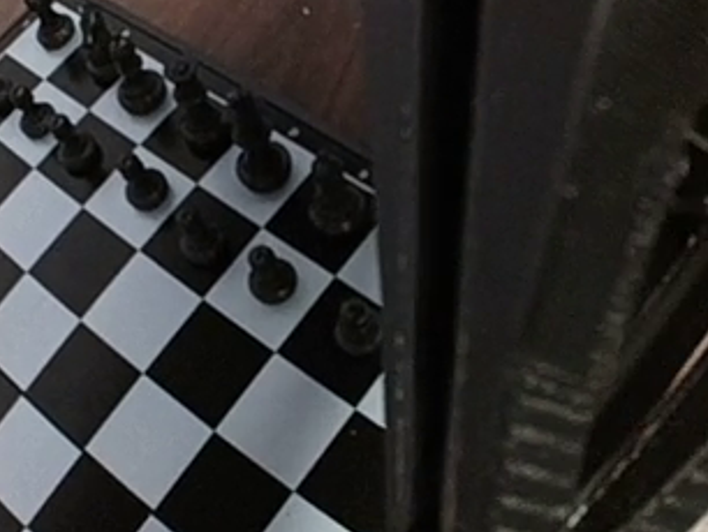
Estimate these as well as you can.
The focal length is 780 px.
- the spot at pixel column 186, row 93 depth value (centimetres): 25.9
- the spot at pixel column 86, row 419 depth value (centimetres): 24.1
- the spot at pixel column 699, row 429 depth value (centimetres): 7.3
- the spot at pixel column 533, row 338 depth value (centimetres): 6.1
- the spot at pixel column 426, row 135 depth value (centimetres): 8.0
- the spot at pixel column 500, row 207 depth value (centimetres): 6.2
